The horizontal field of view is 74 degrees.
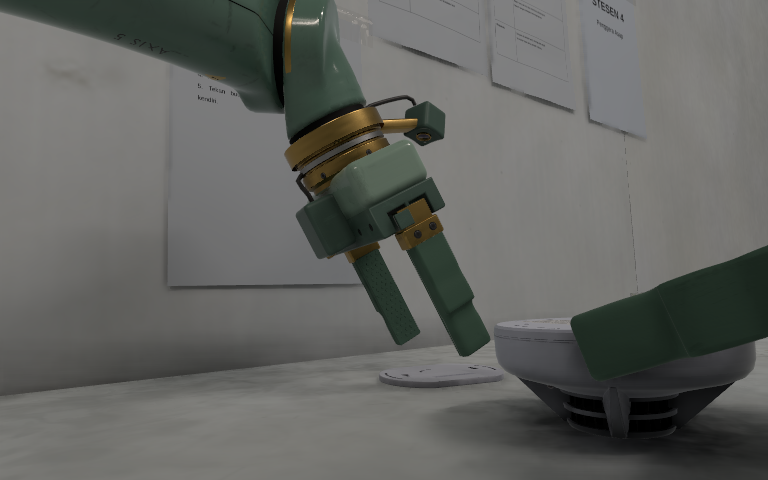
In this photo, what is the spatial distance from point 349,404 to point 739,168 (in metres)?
1.442

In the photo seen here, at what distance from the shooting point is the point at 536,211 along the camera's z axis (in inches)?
30.18

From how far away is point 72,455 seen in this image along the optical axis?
0.198m

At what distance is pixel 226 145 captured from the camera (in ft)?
1.565

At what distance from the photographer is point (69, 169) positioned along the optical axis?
0.398m

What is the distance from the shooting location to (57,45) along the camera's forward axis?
40.2cm

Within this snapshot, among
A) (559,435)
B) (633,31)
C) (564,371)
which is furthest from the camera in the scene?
(633,31)

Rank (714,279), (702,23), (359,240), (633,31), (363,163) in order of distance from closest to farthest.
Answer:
(714,279) → (363,163) → (359,240) → (633,31) → (702,23)

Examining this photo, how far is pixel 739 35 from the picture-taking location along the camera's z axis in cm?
145.2

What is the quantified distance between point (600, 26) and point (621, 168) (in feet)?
0.873

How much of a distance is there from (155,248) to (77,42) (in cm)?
17.5

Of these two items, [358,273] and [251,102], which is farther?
[358,273]

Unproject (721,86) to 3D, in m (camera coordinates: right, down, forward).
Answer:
(0.865, -0.393, 1.317)

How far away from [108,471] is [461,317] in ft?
0.629

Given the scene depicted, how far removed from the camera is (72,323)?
388mm

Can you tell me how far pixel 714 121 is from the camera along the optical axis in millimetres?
1259

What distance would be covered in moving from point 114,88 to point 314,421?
0.337m

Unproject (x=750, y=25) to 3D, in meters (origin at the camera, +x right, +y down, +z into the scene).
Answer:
(1.089, -0.638, 1.527)

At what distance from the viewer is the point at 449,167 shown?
66.1 cm

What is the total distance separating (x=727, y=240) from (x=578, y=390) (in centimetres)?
127.7

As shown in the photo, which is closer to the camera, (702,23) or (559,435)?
(559,435)

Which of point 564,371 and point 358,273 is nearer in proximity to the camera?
point 564,371

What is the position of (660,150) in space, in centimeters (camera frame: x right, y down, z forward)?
(56.7, -18.3, 105.3)
